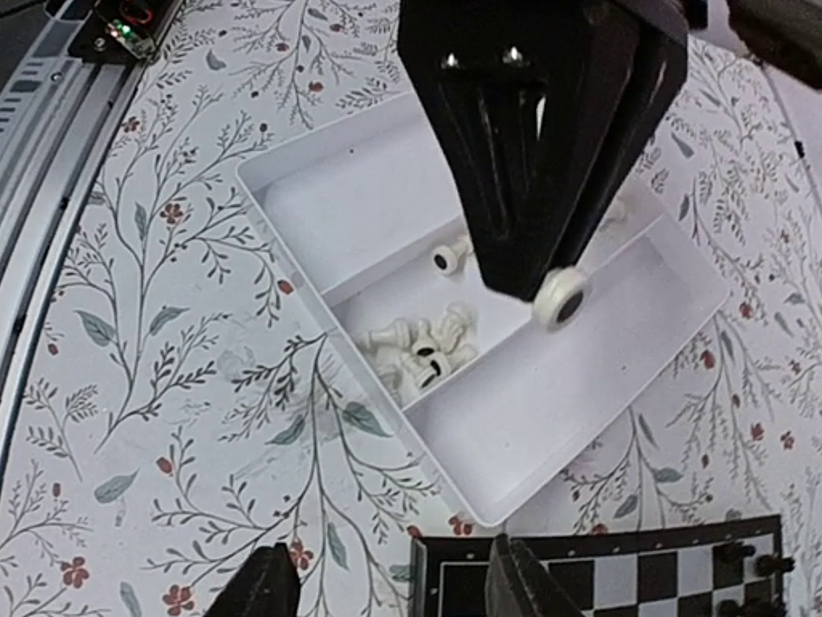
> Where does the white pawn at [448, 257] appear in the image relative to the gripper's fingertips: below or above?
above
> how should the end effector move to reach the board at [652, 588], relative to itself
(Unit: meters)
right: 0.168 meters, down: 0.200 meters and forward: 0.107 meters
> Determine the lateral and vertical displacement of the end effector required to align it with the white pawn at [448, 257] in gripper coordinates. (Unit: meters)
right: 0.045 meters and down: 0.049 meters
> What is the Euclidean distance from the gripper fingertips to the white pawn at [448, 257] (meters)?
0.281 meters
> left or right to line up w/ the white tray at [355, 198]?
left
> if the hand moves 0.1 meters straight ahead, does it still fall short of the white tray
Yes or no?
yes
